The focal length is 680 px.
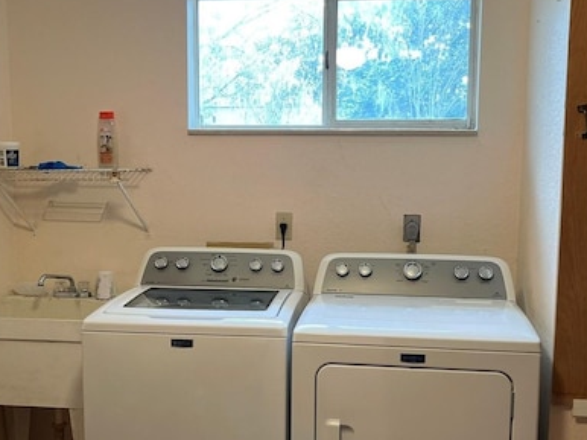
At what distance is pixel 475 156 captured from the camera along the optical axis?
254 cm

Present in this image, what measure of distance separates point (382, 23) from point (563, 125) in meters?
1.00

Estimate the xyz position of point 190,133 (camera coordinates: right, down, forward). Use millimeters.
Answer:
(-403, -337, 2688)

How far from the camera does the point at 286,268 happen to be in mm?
2441

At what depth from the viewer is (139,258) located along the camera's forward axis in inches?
107

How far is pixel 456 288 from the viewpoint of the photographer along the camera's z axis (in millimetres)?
2321

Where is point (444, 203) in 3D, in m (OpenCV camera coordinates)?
(0.57, -0.06, 2.56)

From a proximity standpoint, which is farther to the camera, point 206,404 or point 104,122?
point 104,122

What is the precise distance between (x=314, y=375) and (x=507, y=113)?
127cm

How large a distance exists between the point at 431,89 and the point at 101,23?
1.31m

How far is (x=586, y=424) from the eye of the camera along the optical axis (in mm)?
1899

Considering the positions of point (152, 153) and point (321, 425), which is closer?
point (321, 425)

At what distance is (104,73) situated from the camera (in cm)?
273

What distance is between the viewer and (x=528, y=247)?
233cm

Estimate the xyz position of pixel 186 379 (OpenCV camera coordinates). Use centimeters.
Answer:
(-31, 47, 196)

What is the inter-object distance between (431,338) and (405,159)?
3.06ft

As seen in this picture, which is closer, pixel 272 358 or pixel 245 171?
pixel 272 358

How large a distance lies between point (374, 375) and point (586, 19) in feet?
3.67

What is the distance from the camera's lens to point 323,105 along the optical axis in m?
2.70

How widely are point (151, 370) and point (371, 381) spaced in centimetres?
65

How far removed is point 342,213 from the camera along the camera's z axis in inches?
103
